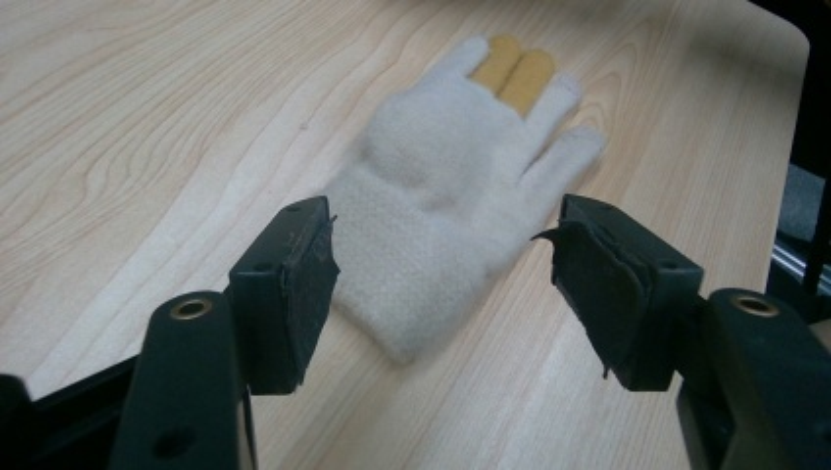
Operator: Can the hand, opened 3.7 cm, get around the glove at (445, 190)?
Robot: No.
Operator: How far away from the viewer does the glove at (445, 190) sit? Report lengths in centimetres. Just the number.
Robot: 18.5
